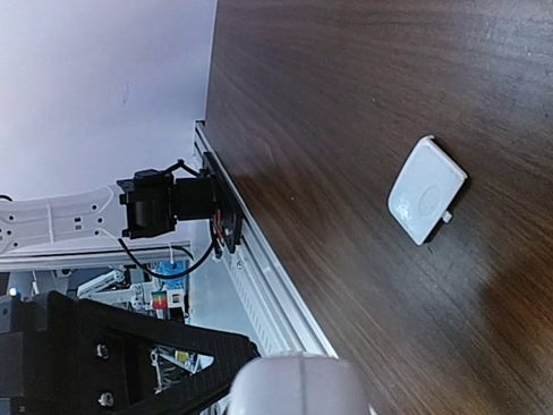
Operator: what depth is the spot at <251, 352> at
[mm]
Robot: 150 mm.
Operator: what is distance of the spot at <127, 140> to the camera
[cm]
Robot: 67.4 cm.
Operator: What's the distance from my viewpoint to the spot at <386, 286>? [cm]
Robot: 22.6 cm.
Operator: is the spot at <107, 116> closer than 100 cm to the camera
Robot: Yes.
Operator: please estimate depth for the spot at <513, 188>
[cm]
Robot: 14.0 cm.
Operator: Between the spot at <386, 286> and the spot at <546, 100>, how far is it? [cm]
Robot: 14.4 cm.
